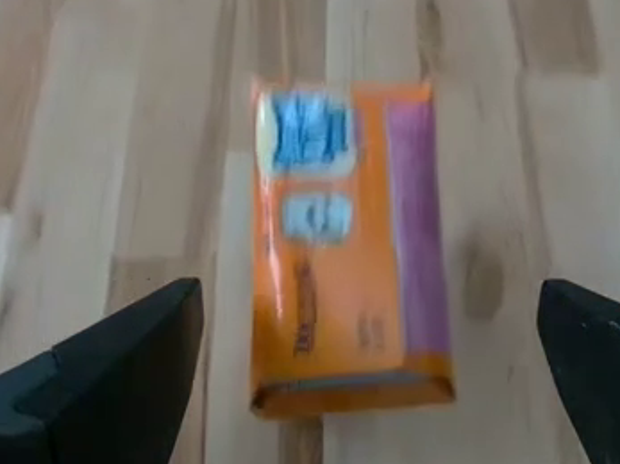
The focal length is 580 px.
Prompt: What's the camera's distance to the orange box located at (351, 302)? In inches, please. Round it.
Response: 4 inches

